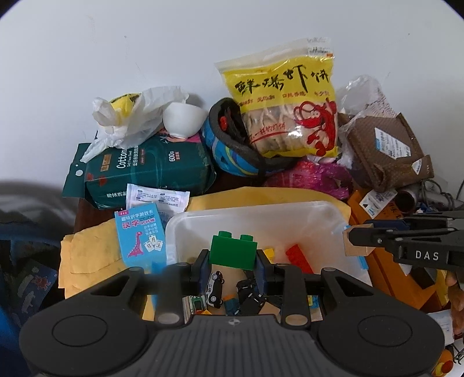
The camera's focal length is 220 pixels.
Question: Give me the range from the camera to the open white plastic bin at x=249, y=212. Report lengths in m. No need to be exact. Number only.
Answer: 0.30

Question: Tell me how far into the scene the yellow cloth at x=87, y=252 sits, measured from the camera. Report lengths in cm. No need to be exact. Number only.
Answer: 32

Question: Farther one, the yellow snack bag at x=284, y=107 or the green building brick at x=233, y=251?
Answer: yellow snack bag

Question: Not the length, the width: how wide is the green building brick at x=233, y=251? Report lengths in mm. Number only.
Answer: 19

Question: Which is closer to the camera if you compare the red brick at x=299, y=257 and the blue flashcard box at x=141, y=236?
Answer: blue flashcard box

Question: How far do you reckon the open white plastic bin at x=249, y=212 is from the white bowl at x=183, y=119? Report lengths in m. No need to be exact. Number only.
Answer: 0.24

